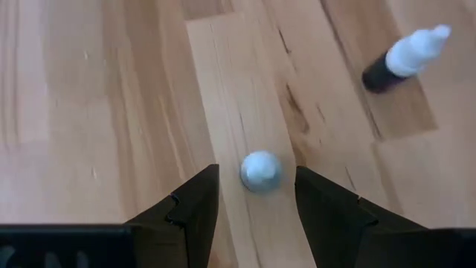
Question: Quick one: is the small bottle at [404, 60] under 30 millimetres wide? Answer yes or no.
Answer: Yes.

